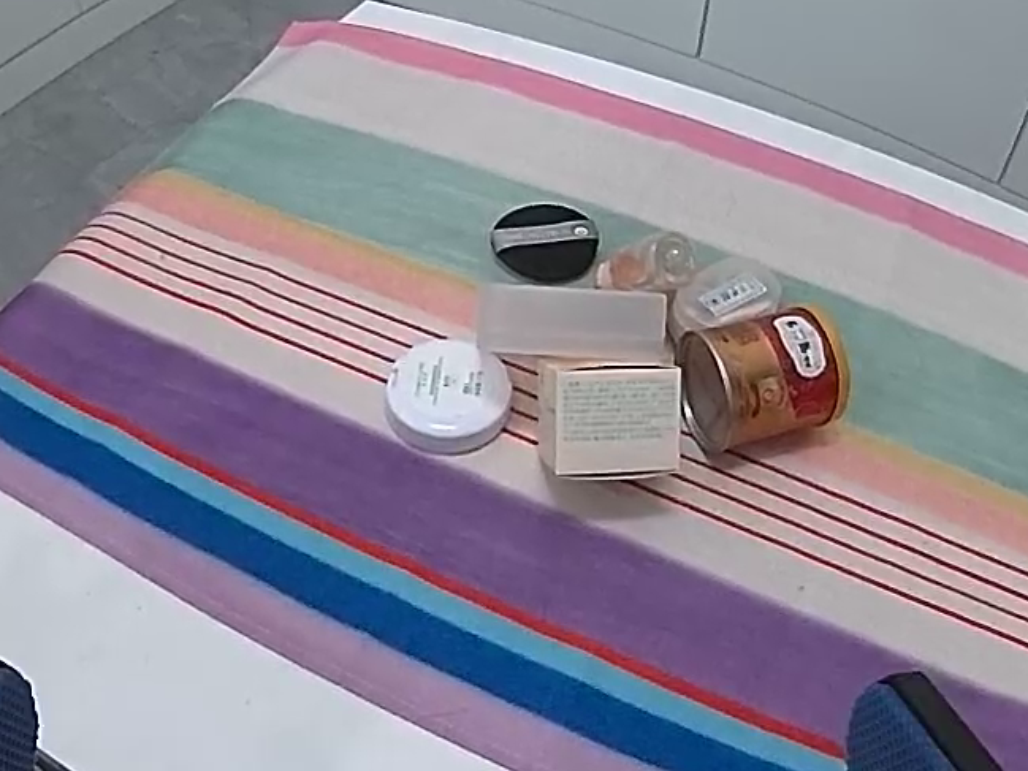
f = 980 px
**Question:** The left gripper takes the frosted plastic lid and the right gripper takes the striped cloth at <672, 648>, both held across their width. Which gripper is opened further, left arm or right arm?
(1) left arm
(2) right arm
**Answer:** 2

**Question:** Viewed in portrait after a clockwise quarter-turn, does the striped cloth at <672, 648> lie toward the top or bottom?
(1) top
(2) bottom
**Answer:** 2

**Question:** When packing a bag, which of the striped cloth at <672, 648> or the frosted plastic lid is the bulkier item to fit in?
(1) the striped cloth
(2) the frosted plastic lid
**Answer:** 1

